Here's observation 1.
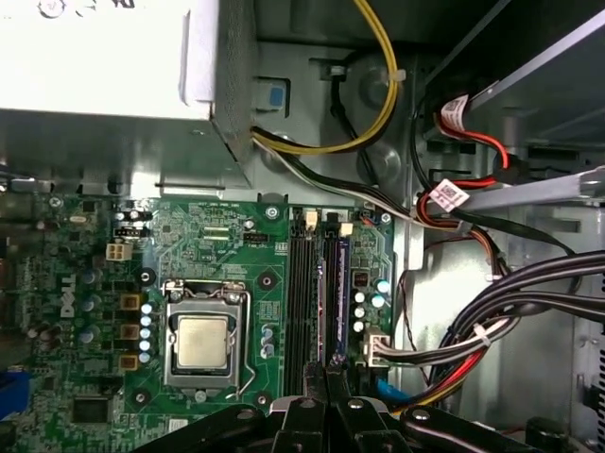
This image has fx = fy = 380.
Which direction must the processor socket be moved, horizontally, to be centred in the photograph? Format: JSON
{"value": "right"}
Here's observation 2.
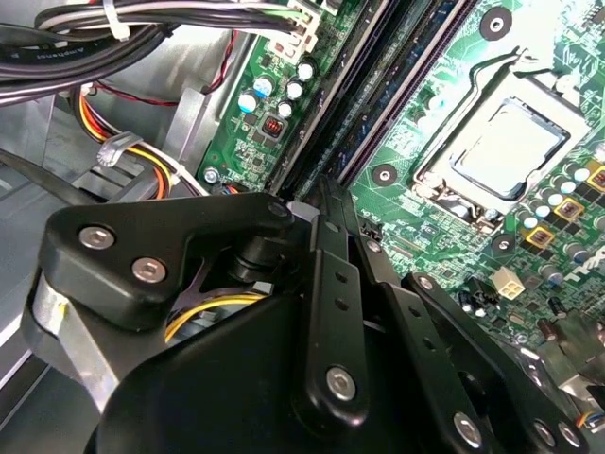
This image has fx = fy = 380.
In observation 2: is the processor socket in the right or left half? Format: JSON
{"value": "right"}
